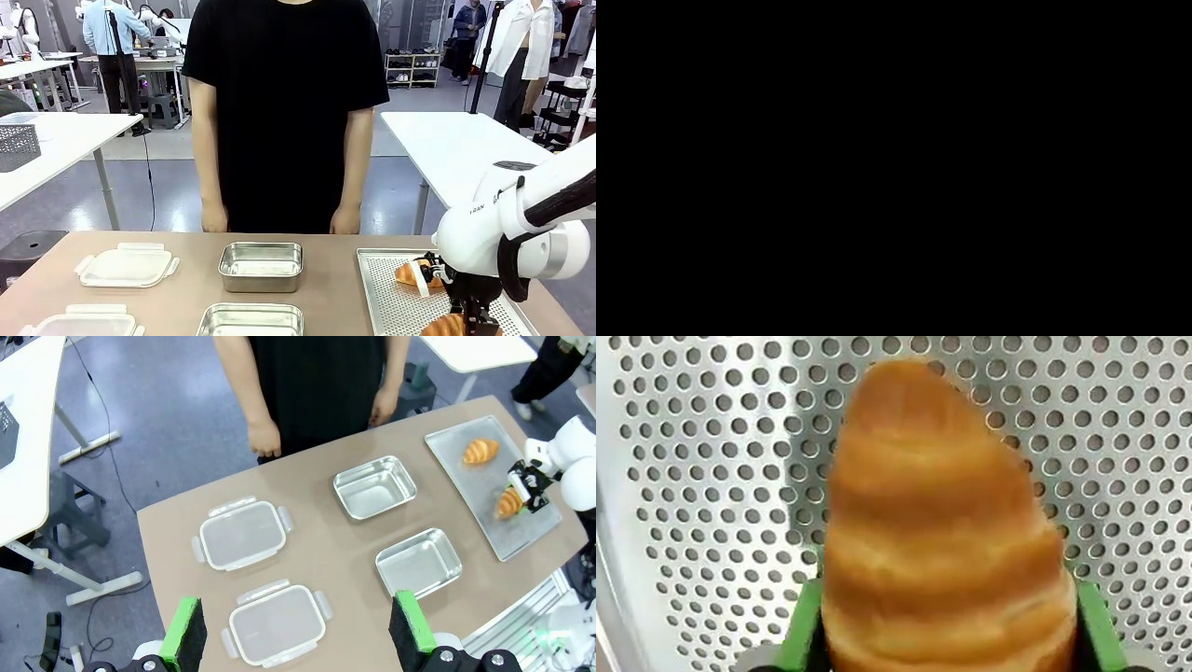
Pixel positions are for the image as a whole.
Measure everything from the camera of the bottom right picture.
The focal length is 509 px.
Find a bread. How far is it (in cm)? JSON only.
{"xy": [944, 563], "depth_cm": 10.8}
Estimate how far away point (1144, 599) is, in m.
0.159
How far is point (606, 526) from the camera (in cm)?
14.6
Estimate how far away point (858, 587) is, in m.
0.111
